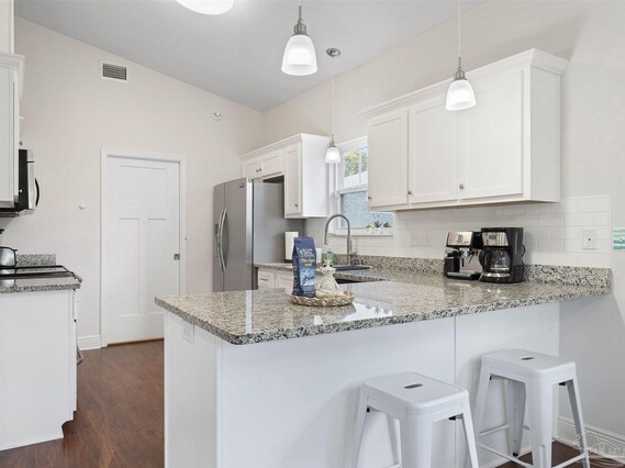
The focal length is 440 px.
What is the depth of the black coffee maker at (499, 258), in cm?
257.2
